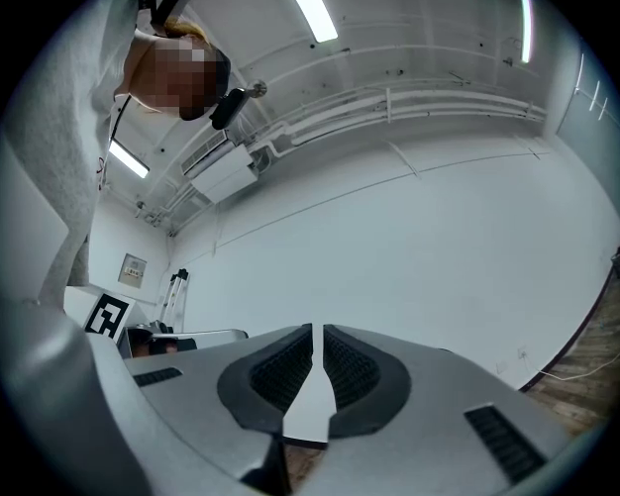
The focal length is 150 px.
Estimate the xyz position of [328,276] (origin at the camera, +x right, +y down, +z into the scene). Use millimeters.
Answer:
(135, 213, 1084)

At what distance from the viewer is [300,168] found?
1821 millimetres

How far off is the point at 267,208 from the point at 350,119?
1317mm

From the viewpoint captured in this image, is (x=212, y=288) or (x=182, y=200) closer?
(x=212, y=288)

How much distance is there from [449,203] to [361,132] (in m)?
1.561

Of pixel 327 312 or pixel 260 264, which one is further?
pixel 260 264

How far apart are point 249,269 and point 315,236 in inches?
28.95

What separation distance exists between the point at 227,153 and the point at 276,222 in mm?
1008

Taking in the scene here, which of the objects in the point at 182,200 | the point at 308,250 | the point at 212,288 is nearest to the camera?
the point at 308,250

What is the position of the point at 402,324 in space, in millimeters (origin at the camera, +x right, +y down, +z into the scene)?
(565, 467, 763)

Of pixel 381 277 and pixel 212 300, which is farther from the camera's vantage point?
pixel 212 300

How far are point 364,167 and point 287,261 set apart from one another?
124.3cm

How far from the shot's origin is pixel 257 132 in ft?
5.050

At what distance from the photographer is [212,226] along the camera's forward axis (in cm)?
207.9

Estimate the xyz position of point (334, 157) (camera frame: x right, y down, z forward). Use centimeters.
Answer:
(29.5, -111.5, 167.1)

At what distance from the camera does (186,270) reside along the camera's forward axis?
1912mm

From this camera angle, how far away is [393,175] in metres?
1.235

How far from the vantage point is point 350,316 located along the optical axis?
2.982 feet

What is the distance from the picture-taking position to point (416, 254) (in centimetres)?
89.8

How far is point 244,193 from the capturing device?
6.941 ft

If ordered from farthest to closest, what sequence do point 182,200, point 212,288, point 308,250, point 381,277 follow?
point 182,200, point 212,288, point 308,250, point 381,277

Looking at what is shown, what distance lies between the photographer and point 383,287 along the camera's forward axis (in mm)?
903

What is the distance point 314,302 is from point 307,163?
5.556ft
